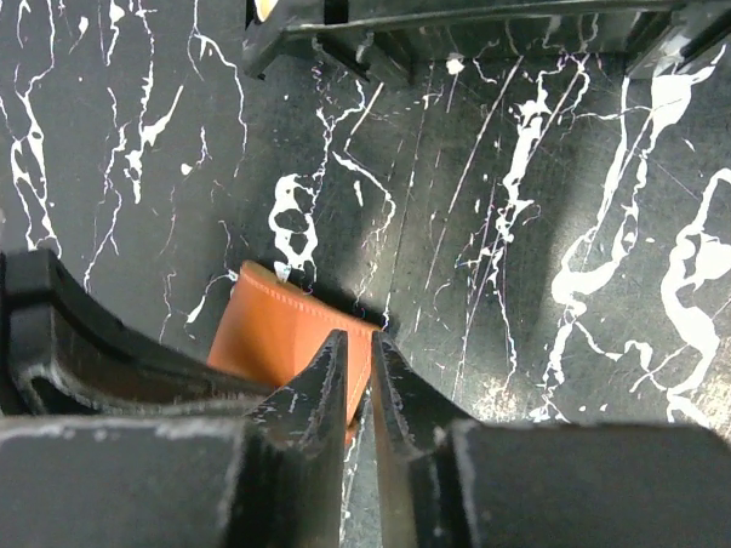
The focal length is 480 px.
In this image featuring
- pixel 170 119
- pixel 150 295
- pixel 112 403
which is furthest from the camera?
pixel 150 295

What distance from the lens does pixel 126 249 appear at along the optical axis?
0.837ft

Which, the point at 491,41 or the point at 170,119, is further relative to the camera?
the point at 170,119

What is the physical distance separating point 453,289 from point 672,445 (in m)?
0.17

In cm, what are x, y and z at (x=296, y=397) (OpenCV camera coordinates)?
(-1.4, 2.4, 9.4)

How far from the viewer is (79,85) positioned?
0.808 ft

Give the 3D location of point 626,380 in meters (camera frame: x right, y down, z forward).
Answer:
(0.108, 0.044, 0.193)

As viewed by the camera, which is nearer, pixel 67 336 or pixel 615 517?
pixel 615 517

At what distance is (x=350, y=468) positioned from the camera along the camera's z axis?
238mm

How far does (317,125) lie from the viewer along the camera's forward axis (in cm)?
21.3

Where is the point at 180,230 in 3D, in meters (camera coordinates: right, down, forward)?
(-0.095, -0.022, 0.243)

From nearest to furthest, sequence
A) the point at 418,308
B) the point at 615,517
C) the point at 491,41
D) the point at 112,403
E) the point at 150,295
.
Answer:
1. the point at 615,517
2. the point at 112,403
3. the point at 491,41
4. the point at 418,308
5. the point at 150,295

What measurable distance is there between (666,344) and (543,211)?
7.2 cm

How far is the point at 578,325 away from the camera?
0.641ft

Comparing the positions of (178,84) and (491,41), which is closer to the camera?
(491,41)

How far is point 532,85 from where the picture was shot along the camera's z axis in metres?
0.19

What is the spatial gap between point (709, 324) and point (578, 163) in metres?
0.08

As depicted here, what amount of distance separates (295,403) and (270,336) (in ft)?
0.44

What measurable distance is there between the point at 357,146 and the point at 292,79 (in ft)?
0.14

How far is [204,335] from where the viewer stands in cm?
25.0

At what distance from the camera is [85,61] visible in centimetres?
24.3

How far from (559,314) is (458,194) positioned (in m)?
0.07

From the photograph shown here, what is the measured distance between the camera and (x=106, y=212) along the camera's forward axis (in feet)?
0.84
